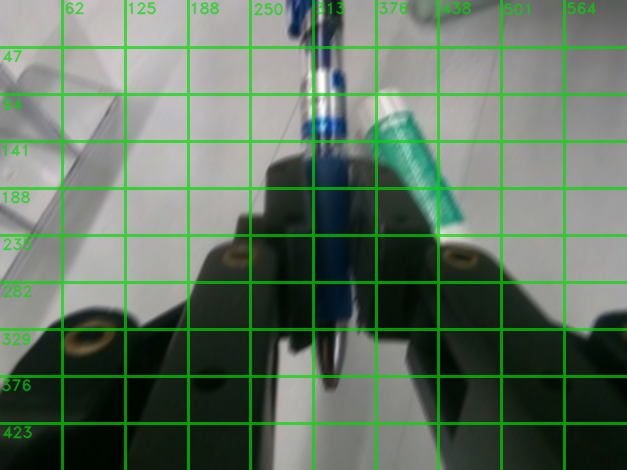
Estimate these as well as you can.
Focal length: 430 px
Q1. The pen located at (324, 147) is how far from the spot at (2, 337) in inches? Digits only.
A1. 6.4

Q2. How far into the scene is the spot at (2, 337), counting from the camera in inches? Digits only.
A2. 6.8

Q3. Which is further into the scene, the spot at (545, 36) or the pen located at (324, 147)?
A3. spot at (545, 36)

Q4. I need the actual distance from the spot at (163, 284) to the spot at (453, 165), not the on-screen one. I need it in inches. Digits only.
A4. 5.8

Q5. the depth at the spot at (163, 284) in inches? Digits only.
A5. 7.2

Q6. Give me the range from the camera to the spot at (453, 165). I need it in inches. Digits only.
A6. 8.2

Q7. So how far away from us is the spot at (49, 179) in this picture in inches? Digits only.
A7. 7.7

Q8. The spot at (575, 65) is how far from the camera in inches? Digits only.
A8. 9.3

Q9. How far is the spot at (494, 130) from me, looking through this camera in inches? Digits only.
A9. 8.6

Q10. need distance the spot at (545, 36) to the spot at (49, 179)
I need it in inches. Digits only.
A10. 10.8

